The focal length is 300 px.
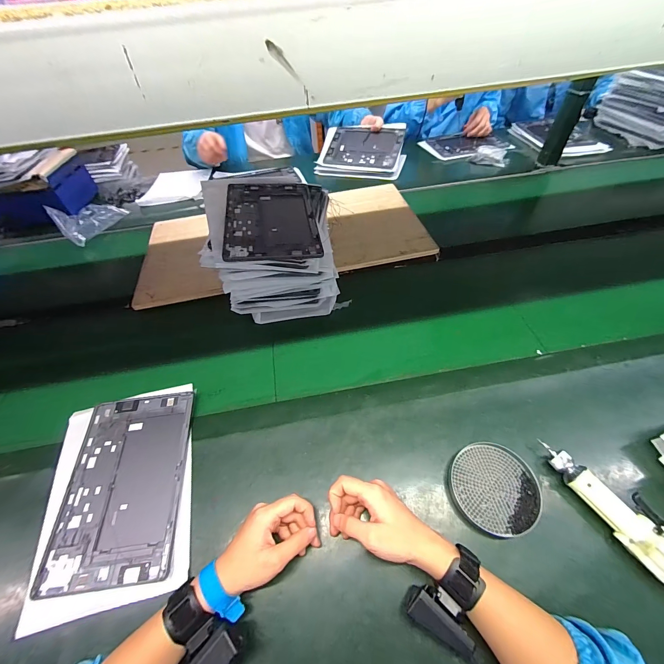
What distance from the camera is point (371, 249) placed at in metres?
0.73

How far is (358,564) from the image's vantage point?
38.0cm

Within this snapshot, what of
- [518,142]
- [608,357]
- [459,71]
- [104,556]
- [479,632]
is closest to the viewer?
[459,71]

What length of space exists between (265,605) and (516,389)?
1.566 feet

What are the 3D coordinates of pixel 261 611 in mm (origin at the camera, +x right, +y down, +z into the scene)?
(-84, 335, 361)

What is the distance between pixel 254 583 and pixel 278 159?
4.456 ft

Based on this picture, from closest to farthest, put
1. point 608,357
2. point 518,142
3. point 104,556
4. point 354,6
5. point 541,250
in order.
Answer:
point 354,6 < point 104,556 < point 608,357 < point 541,250 < point 518,142

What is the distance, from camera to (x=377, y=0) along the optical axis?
0.555 ft

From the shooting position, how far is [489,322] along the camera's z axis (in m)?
0.61

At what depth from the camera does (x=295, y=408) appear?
510 millimetres

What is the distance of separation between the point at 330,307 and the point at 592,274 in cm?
67.7

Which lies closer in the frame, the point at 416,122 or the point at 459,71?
the point at 459,71

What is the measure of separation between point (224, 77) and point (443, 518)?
509 millimetres

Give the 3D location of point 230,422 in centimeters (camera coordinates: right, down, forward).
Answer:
(-16.8, 15.0, 49.9)

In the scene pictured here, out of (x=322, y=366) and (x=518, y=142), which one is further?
(x=518, y=142)

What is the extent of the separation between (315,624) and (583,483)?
37.9 cm

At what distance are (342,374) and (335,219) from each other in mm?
382

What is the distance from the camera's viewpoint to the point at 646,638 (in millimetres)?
339

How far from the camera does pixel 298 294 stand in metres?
0.61

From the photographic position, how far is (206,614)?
32.1 centimetres

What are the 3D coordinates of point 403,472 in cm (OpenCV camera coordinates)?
(10.5, 20.7, 44.4)

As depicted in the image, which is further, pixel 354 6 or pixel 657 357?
pixel 657 357

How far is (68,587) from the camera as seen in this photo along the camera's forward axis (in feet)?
1.21
